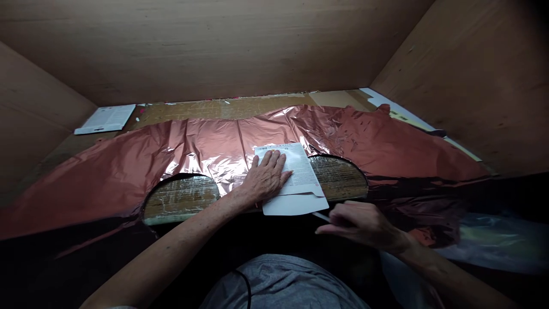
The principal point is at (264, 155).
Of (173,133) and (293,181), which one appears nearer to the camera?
(293,181)

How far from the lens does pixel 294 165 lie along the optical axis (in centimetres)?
34.4

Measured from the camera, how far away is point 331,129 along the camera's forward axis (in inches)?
17.17

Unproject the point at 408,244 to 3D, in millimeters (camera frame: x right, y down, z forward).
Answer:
(218, 179, 205)

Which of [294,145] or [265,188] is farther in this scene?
[294,145]

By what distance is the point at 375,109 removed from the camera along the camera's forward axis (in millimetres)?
509

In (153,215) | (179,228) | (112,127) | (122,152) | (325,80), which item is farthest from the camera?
(325,80)

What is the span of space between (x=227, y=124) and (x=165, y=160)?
0.751 feet

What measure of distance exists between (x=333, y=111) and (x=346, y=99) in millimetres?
156

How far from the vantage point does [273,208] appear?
0.278m

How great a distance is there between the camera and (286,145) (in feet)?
1.252

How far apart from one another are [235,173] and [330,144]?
285 millimetres

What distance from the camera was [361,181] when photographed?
0.328 meters

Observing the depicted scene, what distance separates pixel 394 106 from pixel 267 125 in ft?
1.650

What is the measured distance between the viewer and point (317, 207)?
279 millimetres

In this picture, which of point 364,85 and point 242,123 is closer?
point 242,123

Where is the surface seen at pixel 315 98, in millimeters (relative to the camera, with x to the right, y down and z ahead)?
(215, -317, 572)

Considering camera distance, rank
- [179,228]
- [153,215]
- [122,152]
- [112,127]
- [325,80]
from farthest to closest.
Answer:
[325,80]
[112,127]
[122,152]
[153,215]
[179,228]

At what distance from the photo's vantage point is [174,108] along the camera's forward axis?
53.8 centimetres

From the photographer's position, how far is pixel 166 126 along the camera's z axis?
453 millimetres

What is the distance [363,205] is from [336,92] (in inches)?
24.89

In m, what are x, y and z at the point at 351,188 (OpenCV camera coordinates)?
(0.201, 0.102, 0.317)

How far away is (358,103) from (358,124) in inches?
7.10
